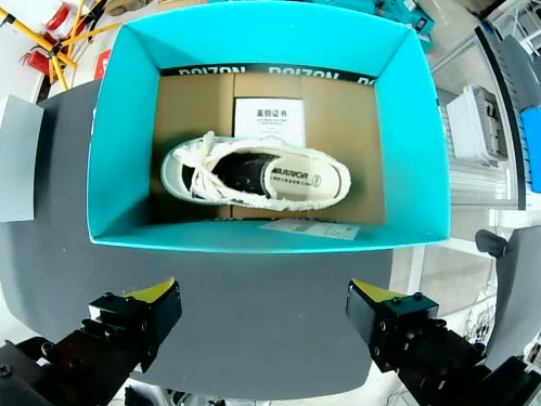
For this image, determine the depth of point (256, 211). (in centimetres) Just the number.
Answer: 34.5
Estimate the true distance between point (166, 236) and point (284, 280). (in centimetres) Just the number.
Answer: 19.9
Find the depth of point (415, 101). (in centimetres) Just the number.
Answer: 24.3
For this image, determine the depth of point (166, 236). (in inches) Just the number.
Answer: 9.0
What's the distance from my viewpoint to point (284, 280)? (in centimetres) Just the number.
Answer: 34.7
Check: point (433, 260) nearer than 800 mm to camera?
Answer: No.
